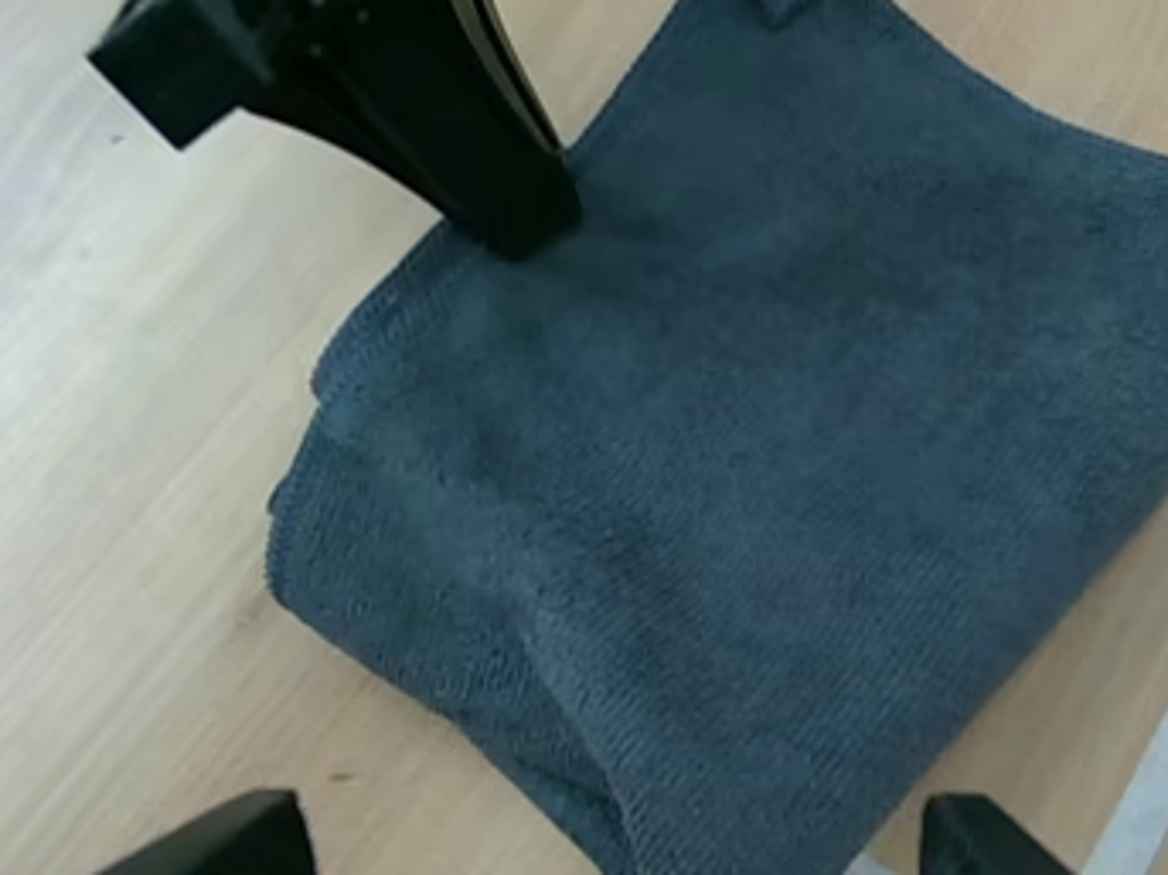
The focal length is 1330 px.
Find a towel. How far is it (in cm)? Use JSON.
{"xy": [706, 498], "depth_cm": 29.5}
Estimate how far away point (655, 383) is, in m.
0.31
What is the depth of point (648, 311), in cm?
31.5
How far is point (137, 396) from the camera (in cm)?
35.0
